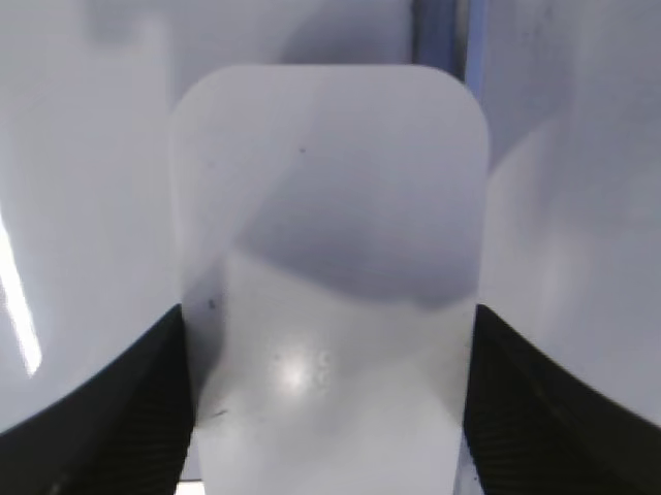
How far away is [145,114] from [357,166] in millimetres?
78

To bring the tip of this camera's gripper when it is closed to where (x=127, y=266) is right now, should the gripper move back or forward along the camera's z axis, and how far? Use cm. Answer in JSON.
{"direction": "forward", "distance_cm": 4.0}

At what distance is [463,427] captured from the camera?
11.2 centimetres

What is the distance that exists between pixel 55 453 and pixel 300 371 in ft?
0.166

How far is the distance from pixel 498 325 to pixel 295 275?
42 millimetres

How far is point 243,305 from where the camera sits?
103mm

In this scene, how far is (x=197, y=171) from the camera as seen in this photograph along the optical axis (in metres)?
0.095

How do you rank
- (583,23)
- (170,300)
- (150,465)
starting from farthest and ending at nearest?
1. (170,300)
2. (583,23)
3. (150,465)

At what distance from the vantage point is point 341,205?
97 millimetres

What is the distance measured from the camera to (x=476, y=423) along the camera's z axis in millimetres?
103

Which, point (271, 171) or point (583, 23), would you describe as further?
point (583, 23)

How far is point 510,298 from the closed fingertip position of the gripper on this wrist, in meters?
0.078

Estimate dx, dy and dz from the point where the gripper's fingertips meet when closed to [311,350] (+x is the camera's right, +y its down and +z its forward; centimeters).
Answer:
(-0.3, 0.0, -1.5)

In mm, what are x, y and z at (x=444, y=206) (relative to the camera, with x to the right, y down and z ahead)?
(21, -4, 97)

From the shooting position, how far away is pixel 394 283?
102 mm

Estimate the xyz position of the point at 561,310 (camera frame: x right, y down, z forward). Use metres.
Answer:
(0.077, 0.028, 0.173)

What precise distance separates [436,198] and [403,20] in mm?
63

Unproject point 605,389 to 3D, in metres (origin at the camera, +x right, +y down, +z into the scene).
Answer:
(0.099, 0.059, 0.186)

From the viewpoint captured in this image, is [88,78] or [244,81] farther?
[88,78]

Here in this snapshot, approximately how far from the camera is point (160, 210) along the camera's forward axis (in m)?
0.154

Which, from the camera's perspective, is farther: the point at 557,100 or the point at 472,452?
the point at 557,100

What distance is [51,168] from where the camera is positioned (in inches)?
5.86

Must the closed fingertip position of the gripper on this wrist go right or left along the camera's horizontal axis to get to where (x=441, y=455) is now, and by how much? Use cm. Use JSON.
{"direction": "right", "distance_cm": 2.6}

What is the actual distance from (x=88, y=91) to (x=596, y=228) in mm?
157

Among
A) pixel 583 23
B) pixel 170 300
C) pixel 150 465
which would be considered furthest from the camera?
pixel 170 300

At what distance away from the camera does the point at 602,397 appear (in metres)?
0.080

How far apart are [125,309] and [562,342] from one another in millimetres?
149
